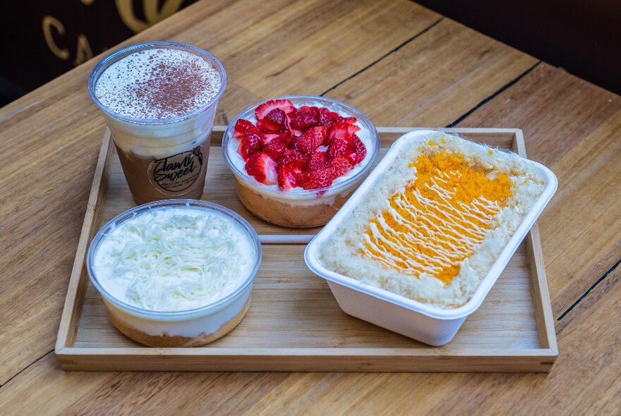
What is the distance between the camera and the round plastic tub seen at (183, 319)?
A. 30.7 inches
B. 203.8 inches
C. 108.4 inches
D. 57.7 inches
A
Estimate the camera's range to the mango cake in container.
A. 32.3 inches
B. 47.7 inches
A
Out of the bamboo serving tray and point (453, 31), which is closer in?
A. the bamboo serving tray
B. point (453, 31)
A
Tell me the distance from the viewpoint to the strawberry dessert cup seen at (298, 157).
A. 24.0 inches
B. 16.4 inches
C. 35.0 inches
C
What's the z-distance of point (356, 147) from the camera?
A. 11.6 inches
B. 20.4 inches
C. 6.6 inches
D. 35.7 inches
D
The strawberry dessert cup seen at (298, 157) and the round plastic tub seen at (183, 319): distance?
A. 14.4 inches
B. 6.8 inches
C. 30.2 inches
B
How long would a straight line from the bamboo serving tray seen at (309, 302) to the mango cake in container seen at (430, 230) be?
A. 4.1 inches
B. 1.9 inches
A
